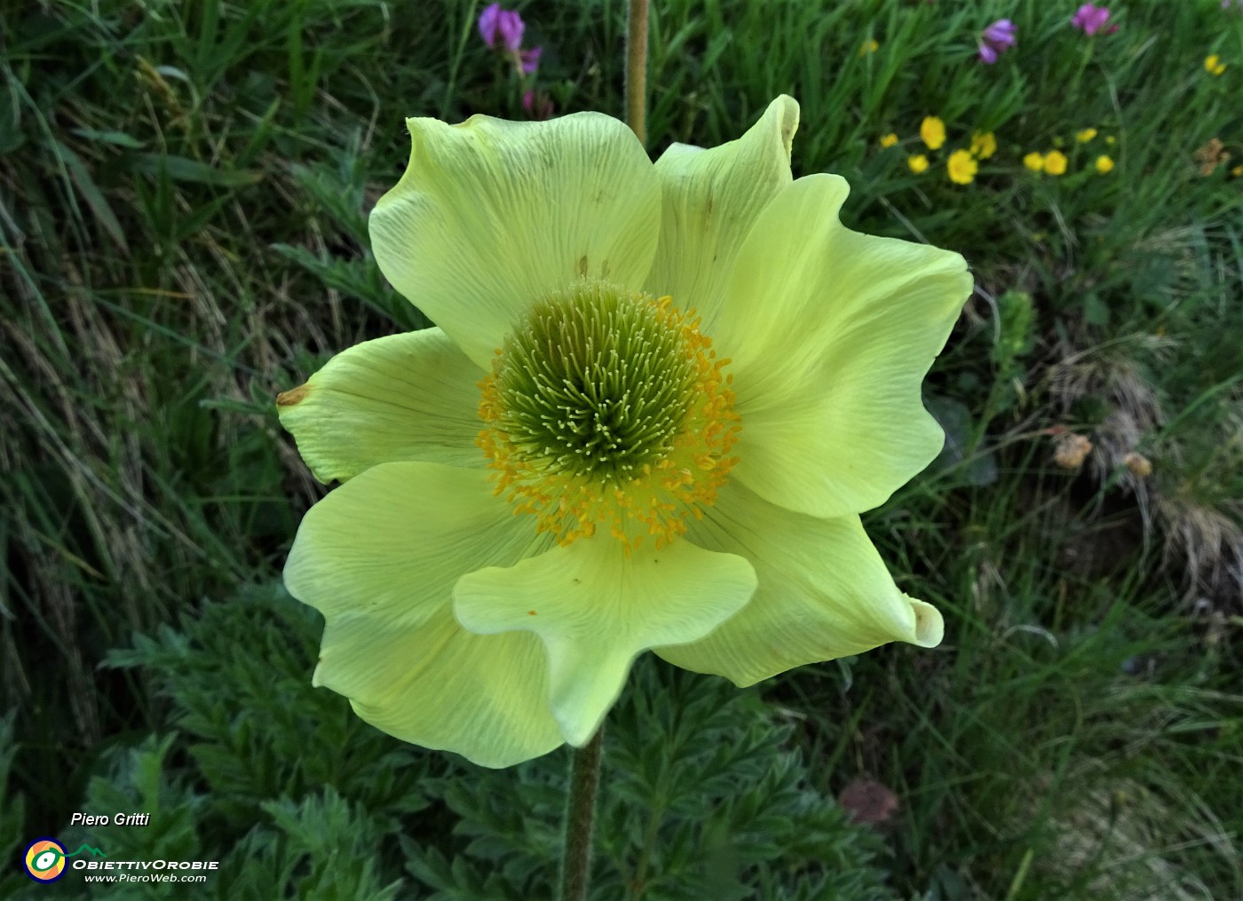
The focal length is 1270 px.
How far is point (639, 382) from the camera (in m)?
0.109
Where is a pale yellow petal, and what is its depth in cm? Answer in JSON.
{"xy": [833, 351], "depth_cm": 10.3}
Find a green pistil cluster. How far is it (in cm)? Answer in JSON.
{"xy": [596, 383], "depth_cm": 11.0}
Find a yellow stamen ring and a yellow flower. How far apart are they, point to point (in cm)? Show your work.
Yellow stamen ring: pixel (608, 416), depth ~ 11.0 cm
Yellow flower: pixel (611, 430), depth ~ 11.0 cm
Offset in the image plane ~ 0.1 cm
Depth offset = 11.0 - 11.0 = 0.0 cm
Distance = sqrt(offset in the image plane**2 + depth offset**2) = sqrt(0.1**2 + 0.0**2) = 0.1 cm
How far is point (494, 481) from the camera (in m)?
0.113
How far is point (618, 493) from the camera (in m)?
0.112
